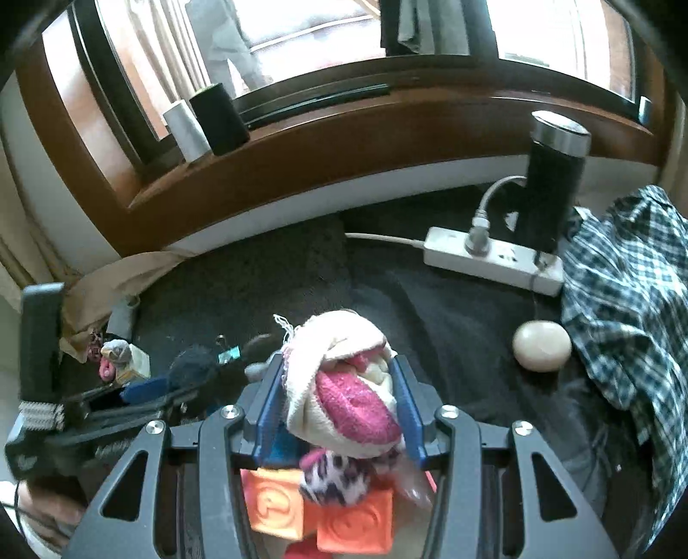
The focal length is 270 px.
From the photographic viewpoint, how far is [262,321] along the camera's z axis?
0.327 m

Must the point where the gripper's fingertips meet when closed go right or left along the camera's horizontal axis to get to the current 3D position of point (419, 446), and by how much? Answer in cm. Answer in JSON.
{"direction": "right", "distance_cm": 2.3}

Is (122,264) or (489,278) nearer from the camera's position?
(489,278)

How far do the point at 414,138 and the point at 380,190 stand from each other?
0.345 ft

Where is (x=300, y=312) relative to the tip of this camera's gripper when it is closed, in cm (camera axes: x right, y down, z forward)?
(-4.8, -1.3, 19.1)

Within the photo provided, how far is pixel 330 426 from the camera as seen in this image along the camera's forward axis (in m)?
0.096

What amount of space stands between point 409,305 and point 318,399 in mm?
217

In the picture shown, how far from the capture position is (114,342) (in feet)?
0.882

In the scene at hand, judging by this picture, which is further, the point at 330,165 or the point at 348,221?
the point at 348,221

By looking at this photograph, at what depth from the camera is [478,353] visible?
239 millimetres

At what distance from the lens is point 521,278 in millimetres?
255

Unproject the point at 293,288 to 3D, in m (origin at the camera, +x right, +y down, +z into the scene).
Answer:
(-0.059, -0.007, 0.346)

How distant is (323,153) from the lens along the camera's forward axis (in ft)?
1.147

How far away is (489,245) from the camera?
0.897ft

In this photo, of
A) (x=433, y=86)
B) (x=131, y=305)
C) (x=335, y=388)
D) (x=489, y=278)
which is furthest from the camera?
(x=131, y=305)

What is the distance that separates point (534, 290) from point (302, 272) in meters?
0.302

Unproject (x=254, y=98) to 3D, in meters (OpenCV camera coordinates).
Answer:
(-0.142, -0.330, 0.340)

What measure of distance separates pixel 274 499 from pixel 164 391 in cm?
13.5

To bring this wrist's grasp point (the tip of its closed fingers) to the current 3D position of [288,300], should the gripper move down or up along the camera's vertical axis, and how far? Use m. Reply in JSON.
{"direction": "up", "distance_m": 0.027}

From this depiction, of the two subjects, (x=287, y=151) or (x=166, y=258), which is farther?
(x=166, y=258)

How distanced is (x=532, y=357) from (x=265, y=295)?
33.2 cm

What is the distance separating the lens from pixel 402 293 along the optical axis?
0.305 metres

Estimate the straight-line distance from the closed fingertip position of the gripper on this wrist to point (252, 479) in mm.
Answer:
133

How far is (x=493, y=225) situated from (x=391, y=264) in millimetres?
172

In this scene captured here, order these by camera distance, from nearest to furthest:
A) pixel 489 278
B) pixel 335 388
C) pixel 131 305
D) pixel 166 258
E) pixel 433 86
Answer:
1. pixel 335 388
2. pixel 489 278
3. pixel 433 86
4. pixel 131 305
5. pixel 166 258

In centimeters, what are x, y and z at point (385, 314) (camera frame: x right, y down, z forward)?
(5.2, 2.4, 29.4)

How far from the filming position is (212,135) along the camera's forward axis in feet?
0.982
